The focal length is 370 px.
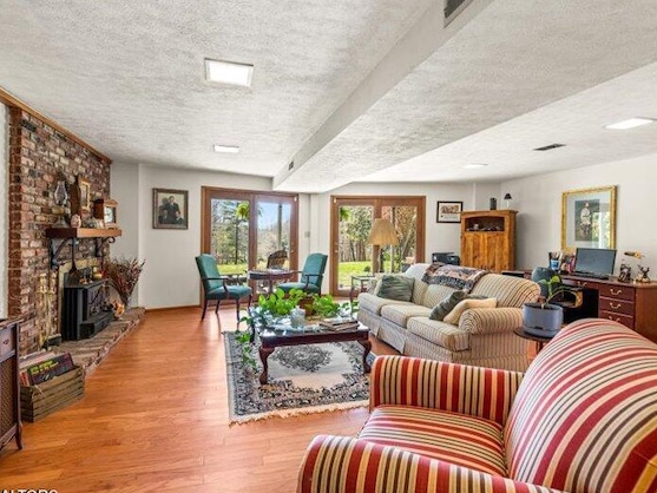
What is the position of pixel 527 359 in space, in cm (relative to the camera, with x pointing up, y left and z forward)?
(-104, -185, 356)

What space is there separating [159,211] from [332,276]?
3384 millimetres

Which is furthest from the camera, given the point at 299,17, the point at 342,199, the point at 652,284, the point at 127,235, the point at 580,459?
the point at 342,199

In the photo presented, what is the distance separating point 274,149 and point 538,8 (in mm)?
3449

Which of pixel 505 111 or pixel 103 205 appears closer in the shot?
pixel 505 111

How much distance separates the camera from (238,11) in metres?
1.74

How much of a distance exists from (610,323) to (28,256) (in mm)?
4053

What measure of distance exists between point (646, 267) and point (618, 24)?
4514mm

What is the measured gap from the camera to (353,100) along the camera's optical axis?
273 centimetres

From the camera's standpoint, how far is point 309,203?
7.19 metres

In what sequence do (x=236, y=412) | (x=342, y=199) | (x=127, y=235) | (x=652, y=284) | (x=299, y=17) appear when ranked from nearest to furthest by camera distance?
(x=299, y=17)
(x=236, y=412)
(x=652, y=284)
(x=127, y=235)
(x=342, y=199)

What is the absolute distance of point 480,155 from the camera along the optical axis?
4.87 metres

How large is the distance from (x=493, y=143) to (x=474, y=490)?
4.03 metres

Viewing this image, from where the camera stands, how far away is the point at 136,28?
1.89m

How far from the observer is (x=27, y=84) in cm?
261

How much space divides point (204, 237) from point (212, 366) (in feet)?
10.3

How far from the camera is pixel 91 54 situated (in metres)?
2.17

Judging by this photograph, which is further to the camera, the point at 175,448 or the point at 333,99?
the point at 333,99

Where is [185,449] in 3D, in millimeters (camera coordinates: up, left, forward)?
(-1189, 838, 2191)

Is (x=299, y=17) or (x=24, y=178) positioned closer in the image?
(x=299, y=17)

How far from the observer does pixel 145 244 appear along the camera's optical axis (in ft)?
19.0

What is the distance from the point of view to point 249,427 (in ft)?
8.05

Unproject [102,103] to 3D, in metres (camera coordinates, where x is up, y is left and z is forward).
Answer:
(1.18, 1.87, 2.99)
